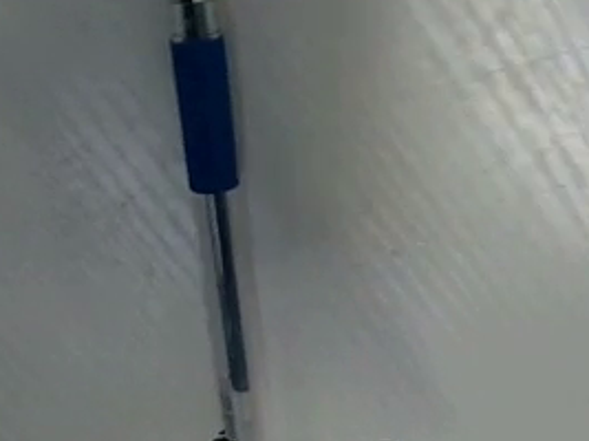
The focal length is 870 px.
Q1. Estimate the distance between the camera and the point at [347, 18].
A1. 17 cm

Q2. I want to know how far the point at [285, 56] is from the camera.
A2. 17 cm

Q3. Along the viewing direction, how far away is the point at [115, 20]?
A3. 17 cm

